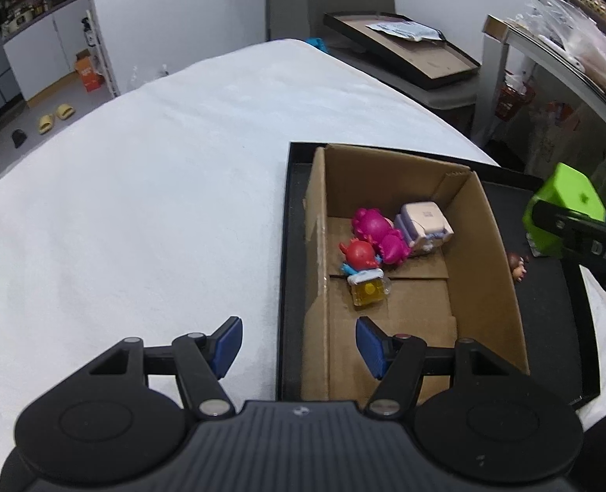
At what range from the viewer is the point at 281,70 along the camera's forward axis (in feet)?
1.654

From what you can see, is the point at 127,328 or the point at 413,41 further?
the point at 413,41

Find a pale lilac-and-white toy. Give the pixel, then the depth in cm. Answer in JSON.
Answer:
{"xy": [424, 225], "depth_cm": 25.2}

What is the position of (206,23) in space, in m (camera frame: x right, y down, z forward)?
(-0.489, -1.148, 1.110)

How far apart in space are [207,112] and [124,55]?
3.718 feet

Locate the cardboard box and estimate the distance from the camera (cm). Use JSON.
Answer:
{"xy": [494, 258], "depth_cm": 20.2}

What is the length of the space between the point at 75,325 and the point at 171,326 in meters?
0.120

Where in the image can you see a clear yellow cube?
(367,292)

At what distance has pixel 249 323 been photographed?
24.9 cm

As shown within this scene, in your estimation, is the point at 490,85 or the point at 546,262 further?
the point at 490,85

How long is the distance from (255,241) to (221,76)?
0.405 m

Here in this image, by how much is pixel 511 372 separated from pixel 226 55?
0.720 meters

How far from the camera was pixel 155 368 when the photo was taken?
0.281 feet

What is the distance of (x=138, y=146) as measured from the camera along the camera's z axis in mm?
376

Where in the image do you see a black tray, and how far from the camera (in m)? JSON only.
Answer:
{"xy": [292, 243], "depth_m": 0.290}

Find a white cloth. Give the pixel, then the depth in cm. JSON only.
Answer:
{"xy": [146, 195], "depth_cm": 32.4}

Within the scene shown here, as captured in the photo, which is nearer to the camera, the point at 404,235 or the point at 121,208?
the point at 404,235

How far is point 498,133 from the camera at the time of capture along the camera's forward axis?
2.407 feet

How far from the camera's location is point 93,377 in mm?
59

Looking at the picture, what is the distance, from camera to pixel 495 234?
202mm

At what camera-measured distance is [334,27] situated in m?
0.582

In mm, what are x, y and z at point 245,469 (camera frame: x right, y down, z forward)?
(-10, 40, 40)

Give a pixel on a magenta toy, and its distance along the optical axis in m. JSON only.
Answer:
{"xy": [375, 234], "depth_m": 0.259}
